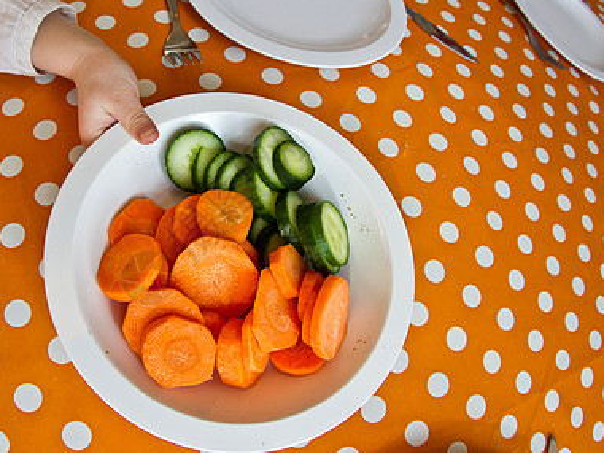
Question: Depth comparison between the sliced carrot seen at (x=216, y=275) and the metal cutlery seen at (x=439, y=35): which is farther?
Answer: the metal cutlery

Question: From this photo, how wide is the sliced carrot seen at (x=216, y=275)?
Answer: approximately 4.4 cm

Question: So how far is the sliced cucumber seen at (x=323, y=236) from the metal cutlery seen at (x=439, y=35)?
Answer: approximately 20.9 cm

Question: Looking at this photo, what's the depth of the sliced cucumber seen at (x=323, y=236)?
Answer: approximately 37.6 cm

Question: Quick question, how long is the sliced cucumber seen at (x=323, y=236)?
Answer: approximately 3.7 cm

